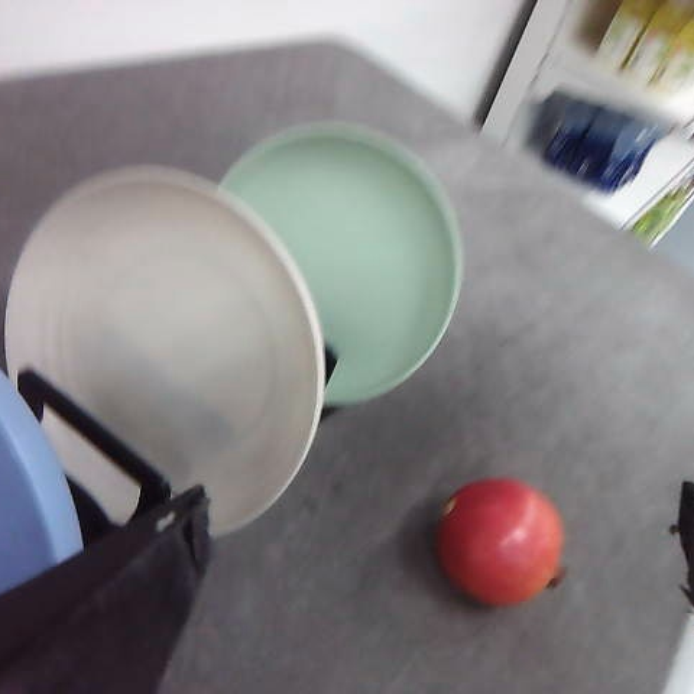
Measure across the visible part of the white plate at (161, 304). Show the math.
Physical size ≈ 20.2 cm
Opposite edges: (39, 223), (312, 434)
Apparent size = √((312 - 39)² + (434 - 223)²) = 345 px
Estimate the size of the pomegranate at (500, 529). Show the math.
Physical size ≈ 7.9 cm
Opposite edges: (500, 479), (500, 605)
Apparent size = 605 - 479 = 126 px
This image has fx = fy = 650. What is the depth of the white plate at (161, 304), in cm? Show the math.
Depth = focal length × physical size / apparent size = 650 × 20.2 / 345 = 38.1 cm
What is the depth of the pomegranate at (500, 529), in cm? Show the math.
Depth = focal length × physical size / apparent size = 650 × 7.9 / 126 = 40.8 cm
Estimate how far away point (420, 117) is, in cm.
93.8
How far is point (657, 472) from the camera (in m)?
0.608
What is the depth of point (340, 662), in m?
0.385
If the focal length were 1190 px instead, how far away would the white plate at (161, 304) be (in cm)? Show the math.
Depth = focal length × physical size / apparent size = 1190 × 20.2 / 345 = 69.7 cm
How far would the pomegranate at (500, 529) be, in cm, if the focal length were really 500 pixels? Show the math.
Depth = focal length × physical size / apparent size = 500 × 7.9 / 126 = 31.3 cm
